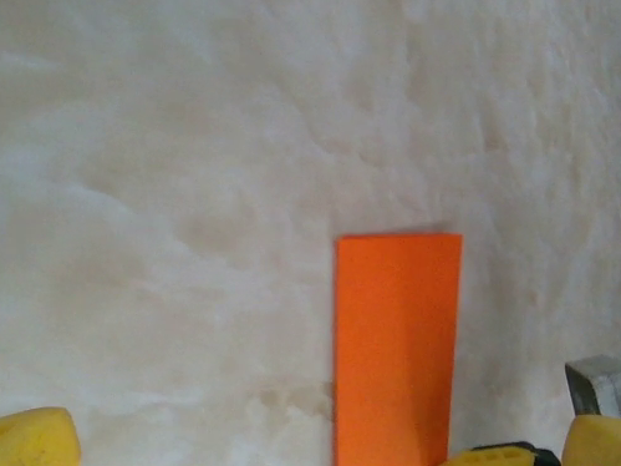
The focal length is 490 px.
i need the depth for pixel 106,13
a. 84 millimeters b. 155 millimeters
b. 155 millimeters
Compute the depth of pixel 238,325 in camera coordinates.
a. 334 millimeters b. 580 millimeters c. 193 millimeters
c. 193 millimeters
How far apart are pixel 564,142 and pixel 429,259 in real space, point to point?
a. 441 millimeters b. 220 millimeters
b. 220 millimeters
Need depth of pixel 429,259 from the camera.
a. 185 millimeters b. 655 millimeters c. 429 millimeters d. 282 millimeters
d. 282 millimeters
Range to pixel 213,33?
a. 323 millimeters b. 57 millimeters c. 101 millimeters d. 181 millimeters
d. 181 millimeters
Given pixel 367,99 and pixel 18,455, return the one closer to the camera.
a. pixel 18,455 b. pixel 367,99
a. pixel 18,455
